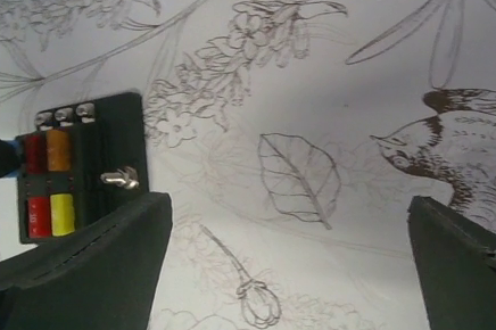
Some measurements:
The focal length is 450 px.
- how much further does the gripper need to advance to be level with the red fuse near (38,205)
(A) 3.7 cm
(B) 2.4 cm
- (A)
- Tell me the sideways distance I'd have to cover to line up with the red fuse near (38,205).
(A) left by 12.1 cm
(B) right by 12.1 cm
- (A)
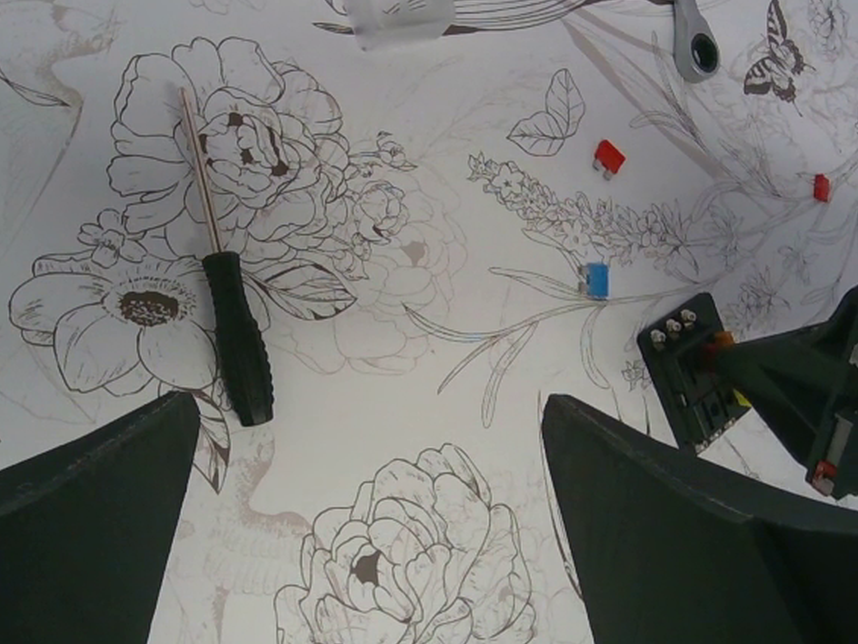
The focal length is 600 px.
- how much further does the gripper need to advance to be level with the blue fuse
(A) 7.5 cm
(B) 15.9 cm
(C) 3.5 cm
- (B)
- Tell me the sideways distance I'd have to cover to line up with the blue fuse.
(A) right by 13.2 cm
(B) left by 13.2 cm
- (A)
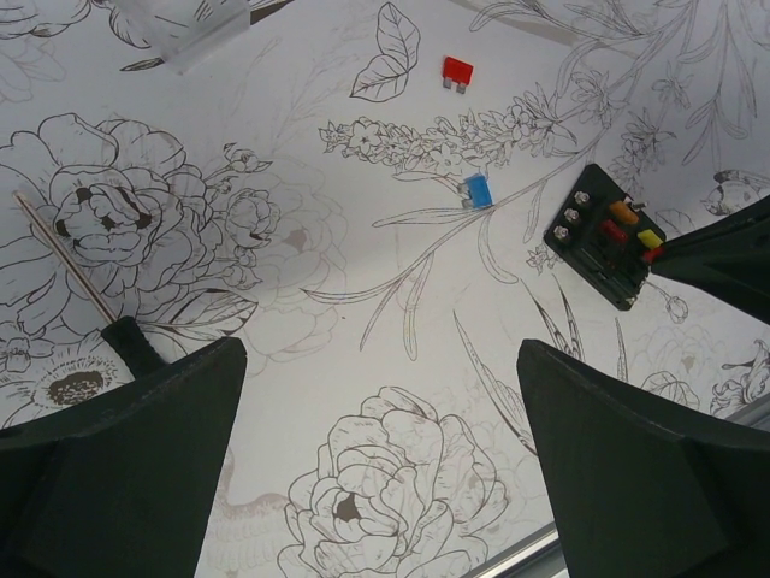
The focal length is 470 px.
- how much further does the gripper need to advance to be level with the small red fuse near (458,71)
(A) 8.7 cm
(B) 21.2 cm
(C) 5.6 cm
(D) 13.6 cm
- (B)
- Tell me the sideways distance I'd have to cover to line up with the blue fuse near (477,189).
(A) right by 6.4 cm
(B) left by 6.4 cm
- (A)
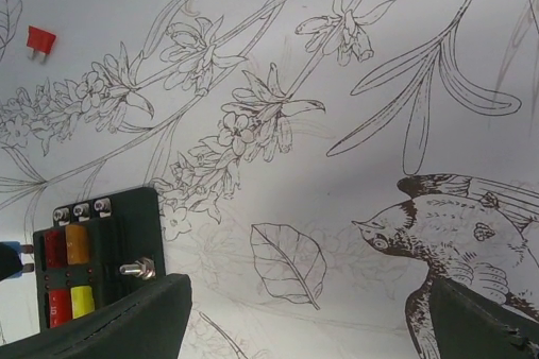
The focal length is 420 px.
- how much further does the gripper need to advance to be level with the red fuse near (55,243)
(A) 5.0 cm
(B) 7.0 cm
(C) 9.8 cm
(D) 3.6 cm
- (A)
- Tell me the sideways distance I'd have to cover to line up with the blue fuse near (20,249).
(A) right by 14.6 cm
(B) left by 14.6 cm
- (B)
